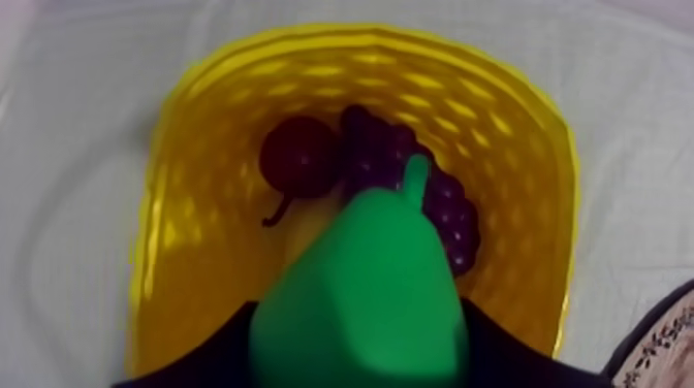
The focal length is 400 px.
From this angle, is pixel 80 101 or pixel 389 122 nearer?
pixel 389 122

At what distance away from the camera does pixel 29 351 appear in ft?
0.957

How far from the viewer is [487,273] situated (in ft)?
0.727

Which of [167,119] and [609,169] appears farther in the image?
[609,169]

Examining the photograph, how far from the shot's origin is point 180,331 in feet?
0.628

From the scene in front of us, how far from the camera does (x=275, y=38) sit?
0.607 feet

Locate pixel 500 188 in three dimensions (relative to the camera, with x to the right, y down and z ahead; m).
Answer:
(0.087, -0.005, 0.214)

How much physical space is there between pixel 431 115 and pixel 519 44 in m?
0.133

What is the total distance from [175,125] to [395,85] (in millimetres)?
122

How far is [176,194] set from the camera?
193 millimetres

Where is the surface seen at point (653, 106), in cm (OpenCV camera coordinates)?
(28.9, -8.6, 28.7)

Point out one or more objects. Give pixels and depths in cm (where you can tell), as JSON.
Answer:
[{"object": "small red fruit", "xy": [297, 155], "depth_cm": 24.0}, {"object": "yellow basket", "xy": [207, 124], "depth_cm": 20.6}, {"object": "pear", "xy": [361, 299]}]

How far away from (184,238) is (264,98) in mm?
93

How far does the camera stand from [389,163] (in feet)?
0.784

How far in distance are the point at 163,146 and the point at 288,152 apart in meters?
0.082

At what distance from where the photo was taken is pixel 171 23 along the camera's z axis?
0.305 metres

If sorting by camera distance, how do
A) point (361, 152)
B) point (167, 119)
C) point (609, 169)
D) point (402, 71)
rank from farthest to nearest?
point (609, 169)
point (361, 152)
point (402, 71)
point (167, 119)

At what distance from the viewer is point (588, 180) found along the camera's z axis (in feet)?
0.934
